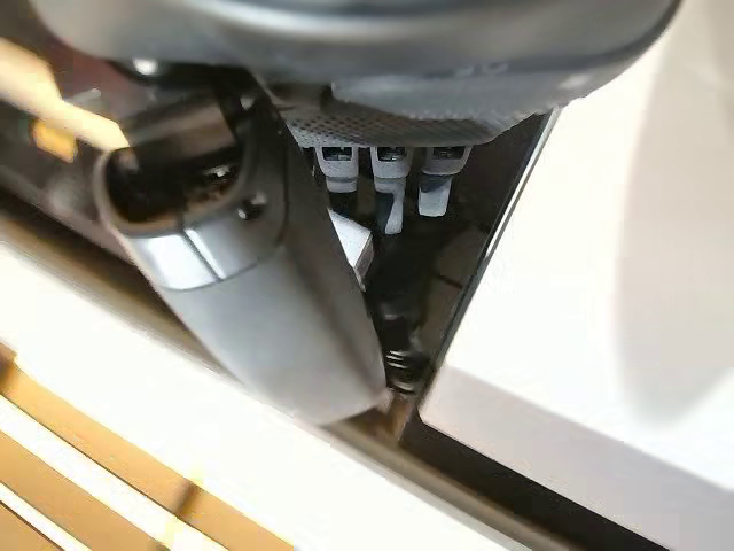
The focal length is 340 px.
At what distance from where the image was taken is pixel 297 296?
0.211 feet

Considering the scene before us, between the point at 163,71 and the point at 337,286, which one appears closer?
the point at 163,71

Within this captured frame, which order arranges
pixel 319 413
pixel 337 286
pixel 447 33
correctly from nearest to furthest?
pixel 447 33
pixel 337 286
pixel 319 413

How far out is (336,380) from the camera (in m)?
0.088

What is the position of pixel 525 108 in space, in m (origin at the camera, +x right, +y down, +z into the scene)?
(0.027, -0.030, 0.059)

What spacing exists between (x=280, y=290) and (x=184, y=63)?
3.7cm

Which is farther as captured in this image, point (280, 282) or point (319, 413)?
point (319, 413)

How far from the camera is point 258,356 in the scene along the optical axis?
73 millimetres

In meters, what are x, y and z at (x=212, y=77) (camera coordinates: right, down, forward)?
(-0.024, -0.033, 0.054)

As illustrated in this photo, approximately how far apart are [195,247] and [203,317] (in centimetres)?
1.7

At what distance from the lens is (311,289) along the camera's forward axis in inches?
2.60

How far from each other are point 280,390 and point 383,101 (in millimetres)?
67

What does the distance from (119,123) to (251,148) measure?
0.022 m

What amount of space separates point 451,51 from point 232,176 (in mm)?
36

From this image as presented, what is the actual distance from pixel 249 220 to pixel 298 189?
0.014 metres

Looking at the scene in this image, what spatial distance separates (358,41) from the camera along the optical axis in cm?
4.4

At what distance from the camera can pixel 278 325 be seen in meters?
0.068

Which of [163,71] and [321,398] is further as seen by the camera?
[321,398]

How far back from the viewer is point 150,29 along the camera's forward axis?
0.151 ft

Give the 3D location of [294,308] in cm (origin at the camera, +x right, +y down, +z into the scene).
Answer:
(-1.4, 0.4, 6.6)

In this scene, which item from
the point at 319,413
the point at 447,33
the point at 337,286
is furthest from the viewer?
the point at 319,413

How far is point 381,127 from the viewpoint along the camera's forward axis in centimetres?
8.2

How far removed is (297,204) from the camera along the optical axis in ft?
0.209
